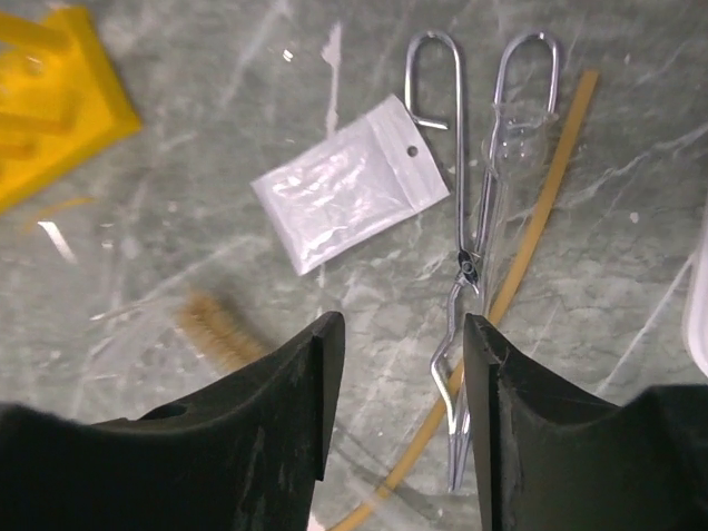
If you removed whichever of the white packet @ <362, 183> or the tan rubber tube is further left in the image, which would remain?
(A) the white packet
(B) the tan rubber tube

(B) the tan rubber tube

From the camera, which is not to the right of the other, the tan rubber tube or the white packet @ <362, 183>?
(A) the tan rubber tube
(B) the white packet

(B) the white packet

